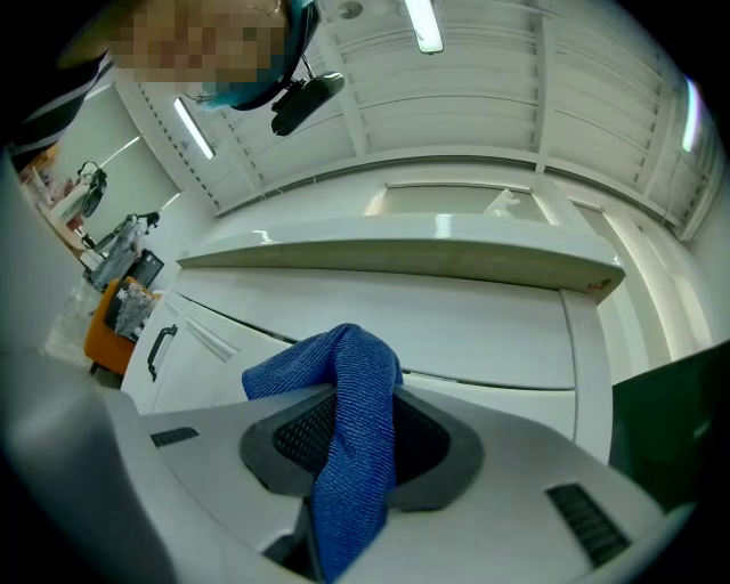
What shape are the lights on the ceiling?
Long, narrow bars
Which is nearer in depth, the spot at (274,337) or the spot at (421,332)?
The spot at (421,332).
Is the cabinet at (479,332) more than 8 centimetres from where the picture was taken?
Yes.
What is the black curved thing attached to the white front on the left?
It is a handle on the white cabinet.
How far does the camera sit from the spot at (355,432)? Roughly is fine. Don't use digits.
Seven centimetres.
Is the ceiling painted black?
No, the ceiling is white.
